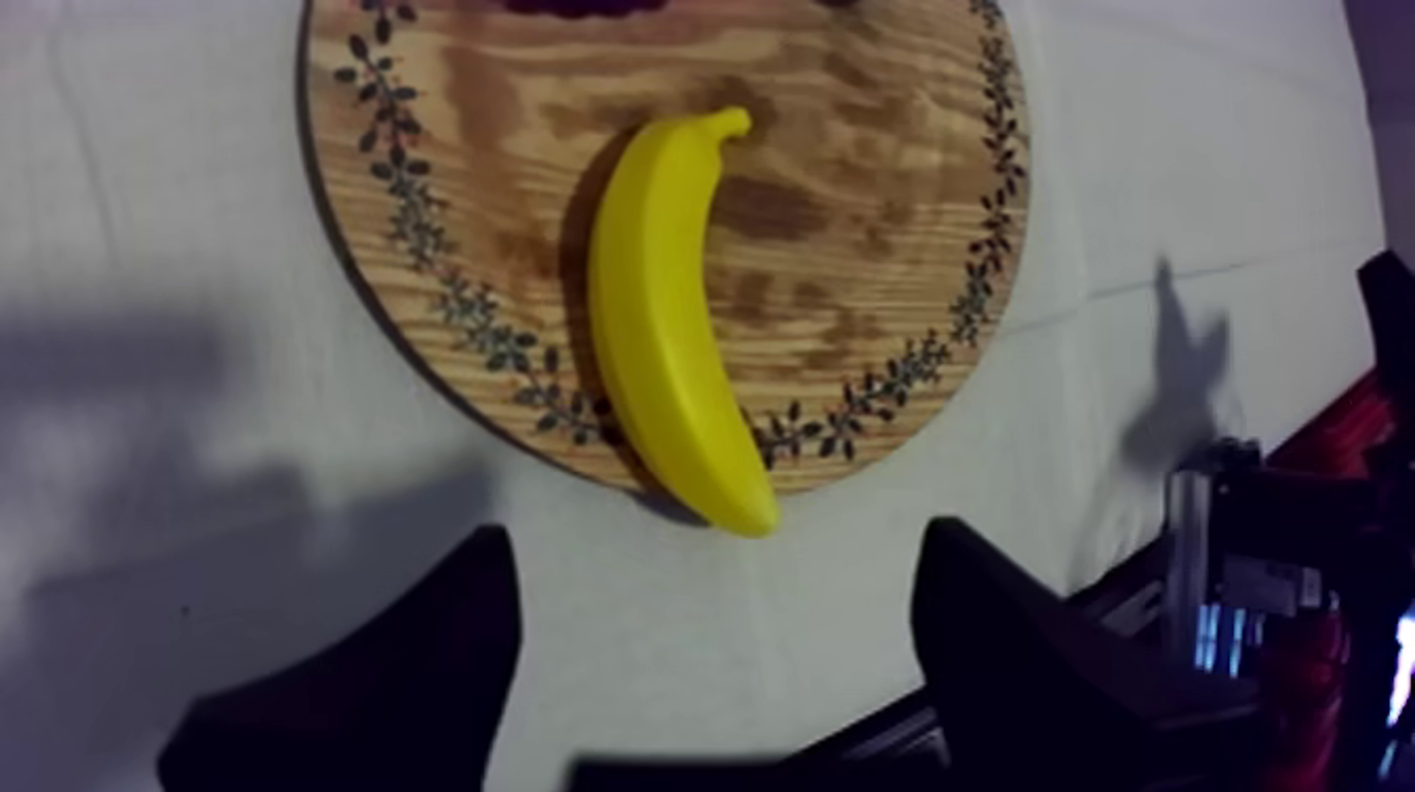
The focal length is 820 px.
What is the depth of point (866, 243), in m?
0.337
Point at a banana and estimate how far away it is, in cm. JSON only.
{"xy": [660, 317], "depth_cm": 24.6}
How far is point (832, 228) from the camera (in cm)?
32.9
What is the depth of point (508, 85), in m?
0.262
